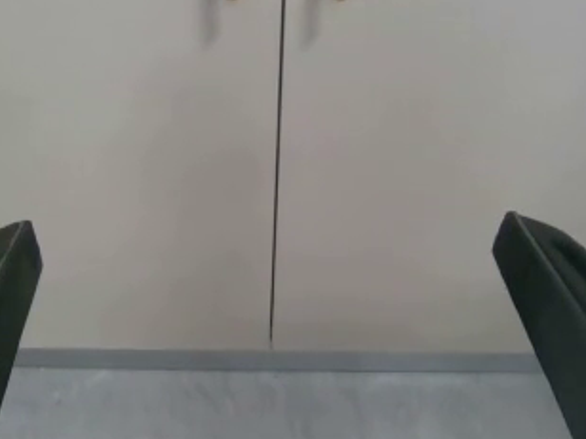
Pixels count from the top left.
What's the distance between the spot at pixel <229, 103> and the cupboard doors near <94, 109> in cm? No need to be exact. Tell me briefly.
Around 12 centimetres, point to point.
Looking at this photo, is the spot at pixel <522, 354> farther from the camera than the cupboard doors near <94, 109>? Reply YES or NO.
YES.
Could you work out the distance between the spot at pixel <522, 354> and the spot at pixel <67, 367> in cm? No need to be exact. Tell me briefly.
About 63 centimetres, straight-line.
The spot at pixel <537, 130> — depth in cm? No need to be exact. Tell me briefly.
Roughly 58 centimetres from the viewpoint.
